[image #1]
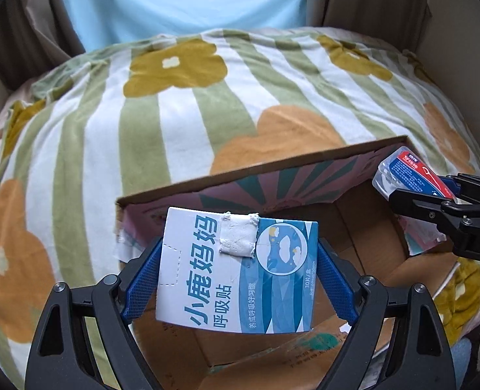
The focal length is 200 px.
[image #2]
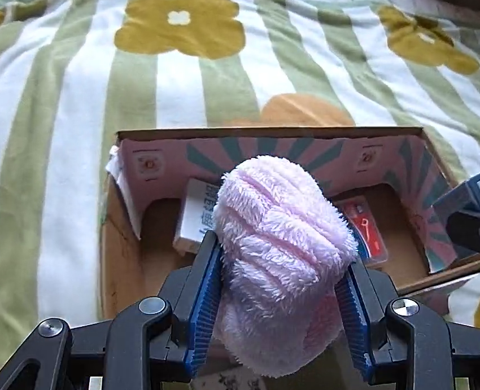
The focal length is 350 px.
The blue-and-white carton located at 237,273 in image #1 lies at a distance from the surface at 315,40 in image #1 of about 693 mm.
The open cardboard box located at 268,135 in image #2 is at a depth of 317 mm.
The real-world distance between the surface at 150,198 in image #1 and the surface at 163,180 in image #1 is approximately 122 mm.
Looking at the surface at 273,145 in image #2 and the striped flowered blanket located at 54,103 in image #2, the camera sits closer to the surface at 273,145 in image #2.
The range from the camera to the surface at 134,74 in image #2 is 466 mm.
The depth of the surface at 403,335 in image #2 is 69 mm.
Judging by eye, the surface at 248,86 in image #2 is 485 mm from the camera.
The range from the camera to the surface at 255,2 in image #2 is 667 mm.
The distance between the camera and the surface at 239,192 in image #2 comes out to 119 mm.
